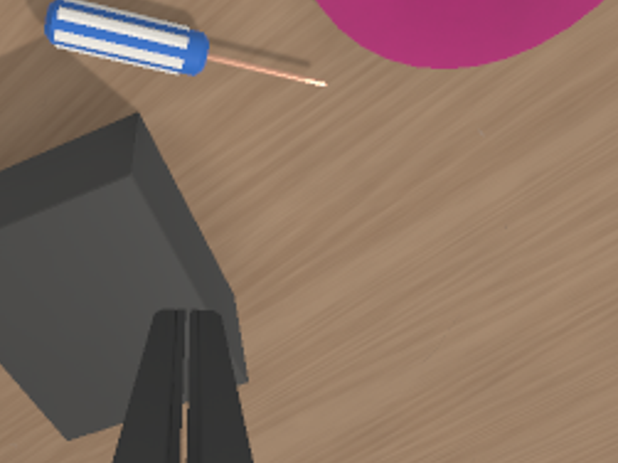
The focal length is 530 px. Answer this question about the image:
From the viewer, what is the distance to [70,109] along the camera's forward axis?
237 millimetres

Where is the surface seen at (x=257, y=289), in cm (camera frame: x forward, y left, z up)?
(32.8, 3.4, -3.4)

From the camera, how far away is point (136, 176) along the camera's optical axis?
0.202 meters

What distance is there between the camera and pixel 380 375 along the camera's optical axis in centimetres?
39.4

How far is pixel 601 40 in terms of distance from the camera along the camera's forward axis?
28.5 centimetres

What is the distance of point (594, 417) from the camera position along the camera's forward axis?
465mm

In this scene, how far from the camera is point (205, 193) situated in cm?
28.2

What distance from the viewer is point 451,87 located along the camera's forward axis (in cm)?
28.0

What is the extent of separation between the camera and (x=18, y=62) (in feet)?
0.715

